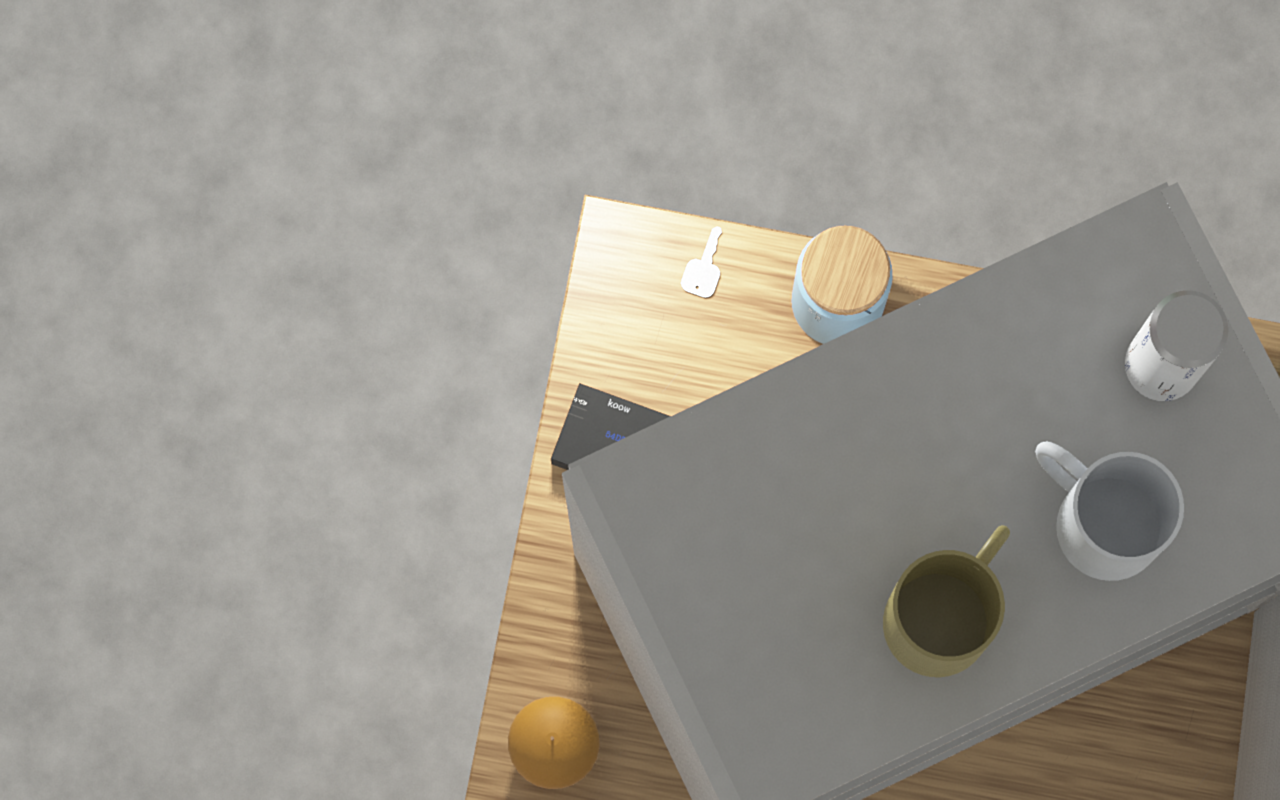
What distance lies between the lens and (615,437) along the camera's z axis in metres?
2.905

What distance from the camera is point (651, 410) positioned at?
2.909 metres

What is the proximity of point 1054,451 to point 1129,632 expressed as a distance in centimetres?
15.3

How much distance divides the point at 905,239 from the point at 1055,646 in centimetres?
137.9

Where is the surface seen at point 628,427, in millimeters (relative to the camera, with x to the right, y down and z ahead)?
(-9, 22, 2906)

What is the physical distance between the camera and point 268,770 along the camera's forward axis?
3720 mm

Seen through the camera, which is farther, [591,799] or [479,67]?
[479,67]

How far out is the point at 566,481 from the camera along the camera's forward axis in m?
2.506

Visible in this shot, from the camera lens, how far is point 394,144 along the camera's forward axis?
3.840 m

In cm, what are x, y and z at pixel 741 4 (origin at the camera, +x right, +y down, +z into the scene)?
(11.0, -42.9, 386.8)

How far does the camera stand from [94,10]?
152.30 inches

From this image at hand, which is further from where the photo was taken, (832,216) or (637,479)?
(832,216)

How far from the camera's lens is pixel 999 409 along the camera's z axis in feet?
8.251

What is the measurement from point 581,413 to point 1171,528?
2.091 feet

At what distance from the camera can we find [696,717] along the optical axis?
247.6cm

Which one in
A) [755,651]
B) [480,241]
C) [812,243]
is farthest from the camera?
[480,241]

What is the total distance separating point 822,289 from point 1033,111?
3.555ft
